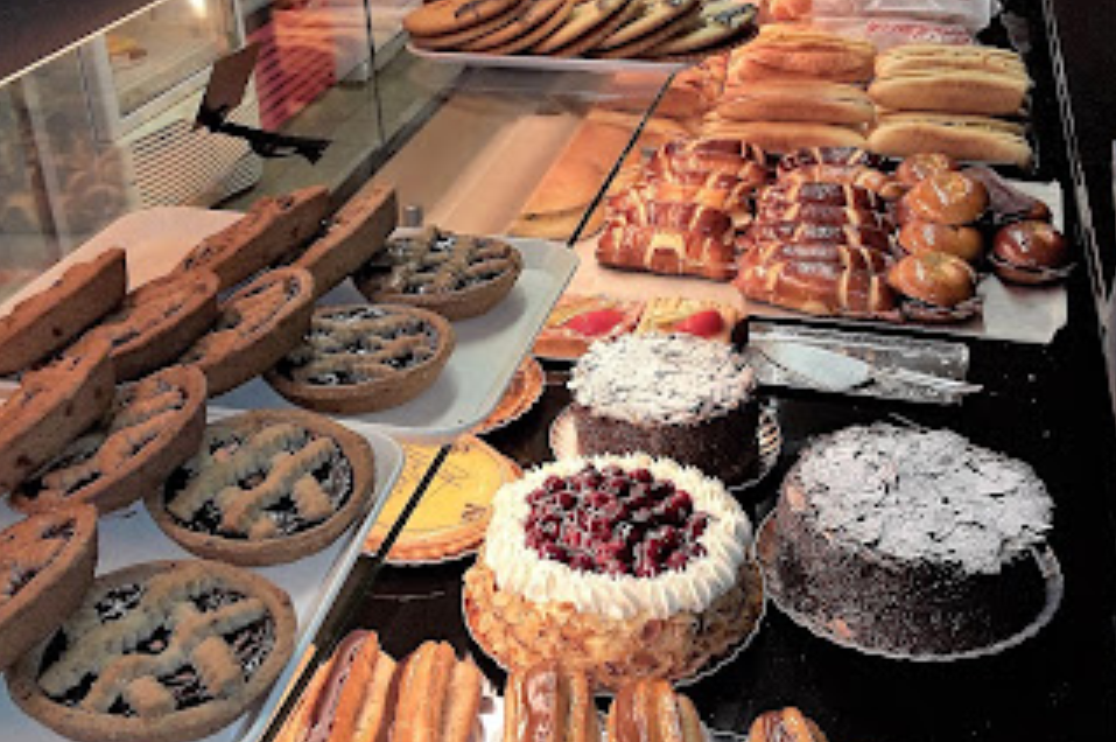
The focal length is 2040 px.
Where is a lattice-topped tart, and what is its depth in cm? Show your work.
Location: (159, 656)
Edges: (15, 701), (292, 610)
Size in pixels = sqrt((292 - 15)^2 + (701 - 610)^2) = 292 px
Physical size: about 13.3 cm
Depth = focal length * physical size / size in pixels = 2040 * 13.3 / 292 = 92.9 cm
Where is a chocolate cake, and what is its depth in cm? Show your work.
Location: (911, 540)
Edges: (774, 523), (1033, 558)
Size in pixels = sqrt((1033 - 774)^2 + (558 - 523)^2) = 261 px
Physical size: about 17.8 cm
Depth = focal length * physical size / size in pixels = 2040 * 17.8 / 261 = 139.1 cm
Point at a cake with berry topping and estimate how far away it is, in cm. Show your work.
Location: (613, 572)
Edges: (467, 575), (757, 568)
Size in pixels = sqrt((757 - 467)^2 + (575 - 568)^2) = 290 px
Physical size: about 19.4 cm
Depth = focal length * physical size / size in pixels = 2040 * 19.4 / 290 = 136.5 cm
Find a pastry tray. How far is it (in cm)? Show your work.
Location: (991, 292)
Edges: (575, 285), (1065, 302)
Size in pixels = sqrt((1065 - 575)^2 + (302 - 285)^2) = 490 px
Physical size: about 42.7 cm
Depth = focal length * physical size / size in pixels = 2040 * 42.7 / 490 = 177.8 cm
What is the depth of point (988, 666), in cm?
138.7
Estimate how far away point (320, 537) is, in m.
0.997
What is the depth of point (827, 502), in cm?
140.9
